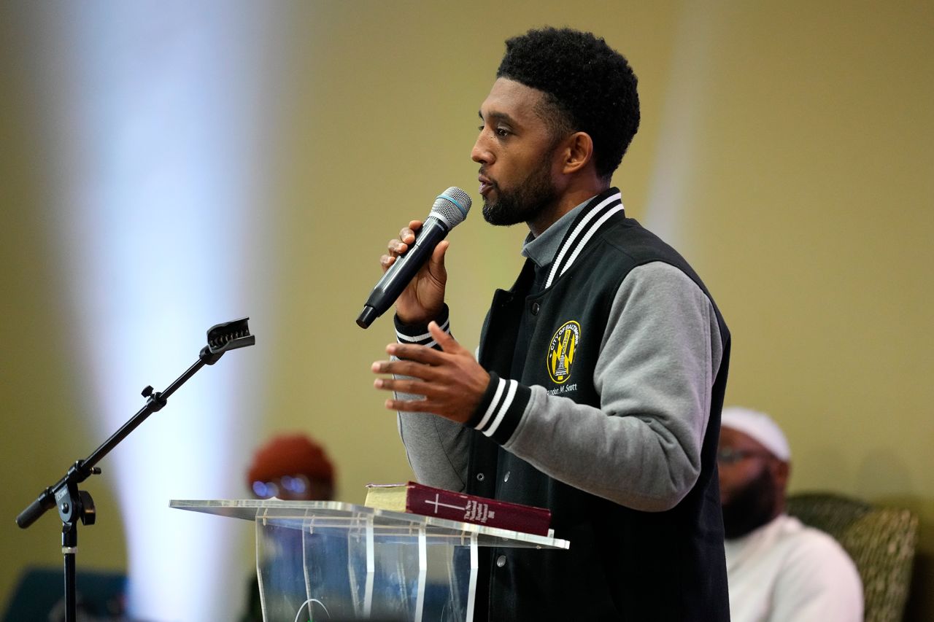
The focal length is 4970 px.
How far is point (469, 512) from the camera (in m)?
6.059
